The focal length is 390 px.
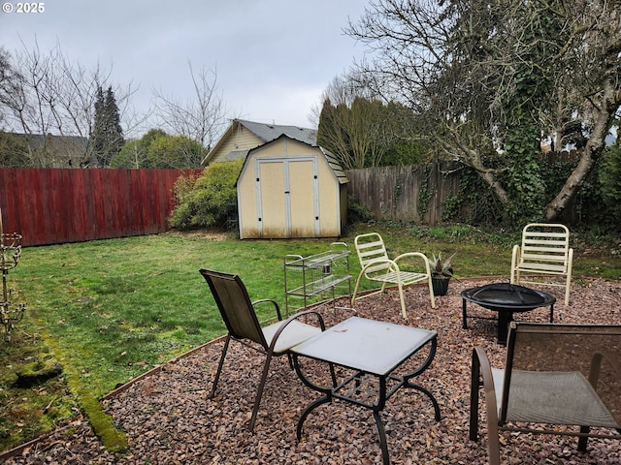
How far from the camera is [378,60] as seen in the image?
8.95m

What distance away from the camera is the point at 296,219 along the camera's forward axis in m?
9.55

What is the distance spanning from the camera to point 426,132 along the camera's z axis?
9.08 m

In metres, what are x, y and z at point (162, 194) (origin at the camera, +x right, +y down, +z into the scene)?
(-4.17, -1.08, 11.11)

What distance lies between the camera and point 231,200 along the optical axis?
34.9 feet

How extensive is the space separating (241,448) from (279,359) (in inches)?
42.5

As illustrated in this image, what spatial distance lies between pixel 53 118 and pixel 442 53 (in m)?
12.2

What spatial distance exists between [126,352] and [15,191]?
773 centimetres

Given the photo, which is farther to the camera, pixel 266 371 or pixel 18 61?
pixel 18 61

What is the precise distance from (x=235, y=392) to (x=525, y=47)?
7.35 meters

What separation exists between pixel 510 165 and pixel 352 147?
7482mm

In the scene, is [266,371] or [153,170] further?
[153,170]

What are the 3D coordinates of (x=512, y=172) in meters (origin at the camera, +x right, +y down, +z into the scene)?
(4.16, -1.23, 8.11)

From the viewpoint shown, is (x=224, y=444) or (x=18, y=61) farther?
(x=18, y=61)

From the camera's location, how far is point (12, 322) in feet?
12.4

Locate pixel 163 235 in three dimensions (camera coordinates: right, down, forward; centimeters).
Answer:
(-400, 9, 1071)

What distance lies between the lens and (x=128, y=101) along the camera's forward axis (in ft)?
47.7

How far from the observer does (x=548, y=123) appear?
990 cm

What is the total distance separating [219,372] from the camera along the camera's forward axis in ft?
8.58

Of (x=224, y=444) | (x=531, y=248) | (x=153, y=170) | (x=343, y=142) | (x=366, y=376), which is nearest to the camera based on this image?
(x=224, y=444)

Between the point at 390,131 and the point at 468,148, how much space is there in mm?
2114

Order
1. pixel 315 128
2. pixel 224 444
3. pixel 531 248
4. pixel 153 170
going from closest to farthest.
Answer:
pixel 224 444, pixel 531 248, pixel 153 170, pixel 315 128

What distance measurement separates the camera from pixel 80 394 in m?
2.61
